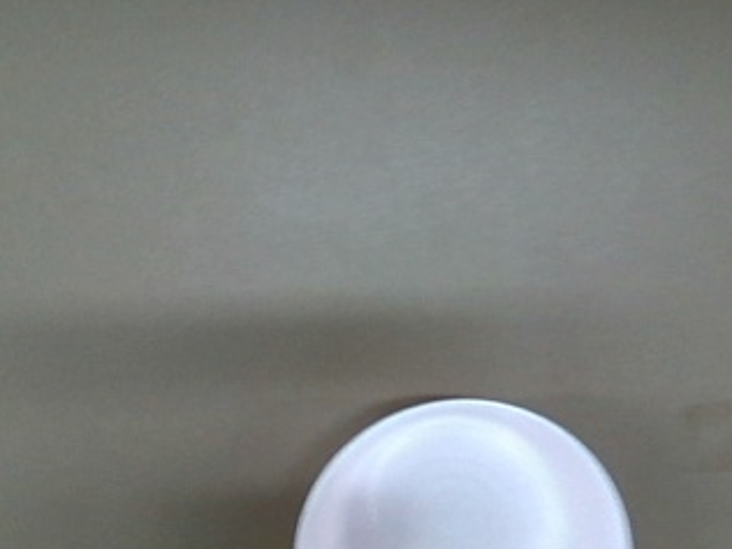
<question>How far off is pixel (8, 348) from whoever took this picture? Roughly is fine.</question>
<answer>35cm or so.</answer>
<question>How far is pixel (672, 274) located from pixel (163, 198)? Roughly is fine.</question>
<answer>It comes to 20cm.</answer>
<question>I want to know how far pixel (274, 38) is from the camera. Roughly is fine.</question>
<answer>The depth is 34cm.</answer>
<question>camera to pixel (672, 274) distance pls
Roughly is fine.</question>
<answer>35cm, roughly.</answer>
